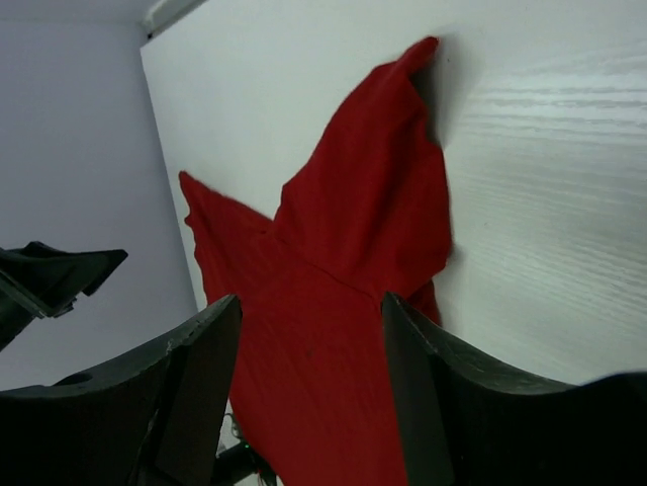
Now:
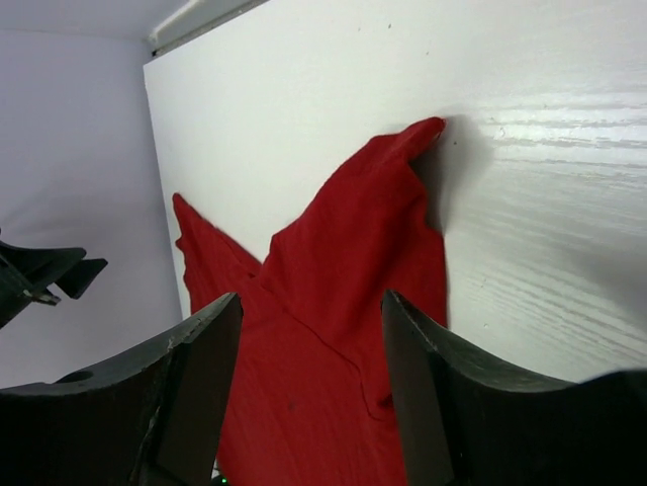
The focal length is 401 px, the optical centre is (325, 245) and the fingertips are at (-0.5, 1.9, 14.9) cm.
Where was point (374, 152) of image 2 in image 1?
[376, 79]
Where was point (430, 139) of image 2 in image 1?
[425, 58]
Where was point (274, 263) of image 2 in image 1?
[285, 213]
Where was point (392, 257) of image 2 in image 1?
[398, 177]
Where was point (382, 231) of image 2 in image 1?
[388, 150]
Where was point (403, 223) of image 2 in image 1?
[406, 140]
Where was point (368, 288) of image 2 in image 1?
[377, 213]
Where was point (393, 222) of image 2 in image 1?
[397, 139]
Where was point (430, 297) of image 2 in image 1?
[433, 209]
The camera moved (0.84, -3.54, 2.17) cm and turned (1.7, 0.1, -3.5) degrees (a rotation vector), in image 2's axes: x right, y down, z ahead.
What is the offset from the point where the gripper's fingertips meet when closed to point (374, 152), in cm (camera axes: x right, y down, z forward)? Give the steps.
Same point in image 1: (376, 79)
Lens distortion: small
With the camera's turn undone = (376, 79) rotated by (-1.7, -0.1, 3.5) degrees = (384, 96)
Shift in y = 96 − 152 = -56 px
Pixels from centre = 96 − 245 = -149 px
Depth = (focal length × move down − pixels from centre × move ahead) ÷ shift = (401 × (-3.54) − (-149) × 2.17) ÷ (-56) = (-1419.54 − (-323.33)) ÷ (-56) = -1096.21 ÷ (-56) = 19.6 cm
Right of the camera = (x − centre x) × depth ÷ focal length = (374 − 325) × 19.6 ÷ 401 = 2.4 cm
Down from the camera = (y − centre y) × depth ÷ focal length = (152 − 245) × 19.6 ÷ 401 = -4.5 cm
Offset = (right, down, depth) − fingertips = (2.4, -4.5, 19.6) − (-0.5, 1.9, 14.9) = (2.9, -6.4, 4.7) cm
Is that point where the fingertips would close? no
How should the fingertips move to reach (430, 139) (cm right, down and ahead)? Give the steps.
Same point in image 1: (425, 58)
Lens distortion: small
With the camera's turn undone = (425, 58) rotated by (-1.7, -0.1, 3.5) degrees = (434, 79)
Shift in y = 79 − 139 = -60 px
Pixels from centre = 79 − 245 = -166 px
Depth = (focal length × move down − pixels from centre × move ahead) ÷ shift = (401 × (-3.54) − (-166) × 2.17) ÷ (-60) = (-1419.54 − (-360.22)) ÷ (-60) = -1059.32 ÷ (-60) = 17.7 cm
Right of the camera = (x − centre x) × depth ÷ focal length = (430 − 325) × 17.7 ÷ 401 = 4.6 cm
Down from the camera = (y − centre y) × depth ÷ focal length = (139 − 245) × 17.7 ÷ 401 = -4.7 cm
Offset = (right, down, depth) − fingertips = (4.6, -4.7, 17.7) − (-0.5, 1.9, 14.9) = (5.1, -6.6, 2.8) cm
Is that point where the fingertips would close? no
